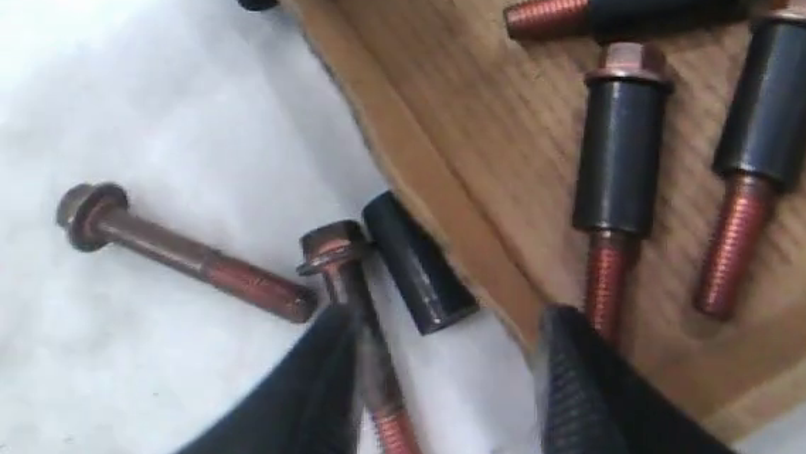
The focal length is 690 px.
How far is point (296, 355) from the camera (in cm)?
9.6
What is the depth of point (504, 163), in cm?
18.5
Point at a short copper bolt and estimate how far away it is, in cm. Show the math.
Pixel: (95, 219)
Opposite edges: (60, 205), (307, 288)
Size in the image = √((307 - 60)² + (288 - 205)²) = 261 px
Real size ≈ 7.7 cm
Distance = focal length × real size / size in the image = 690 × 7.7 / 261 = 20.4 cm
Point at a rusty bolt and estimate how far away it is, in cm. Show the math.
Pixel: (801, 34)
Opposite edges: (721, 137), (802, 166)
Size in the image = √((802 - 721)² + (166 - 137)²) = 86 px
Real size ≈ 1.9 cm
Distance = focal length × real size / size in the image = 690 × 1.9 / 86 = 15.2 cm
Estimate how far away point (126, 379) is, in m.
0.204
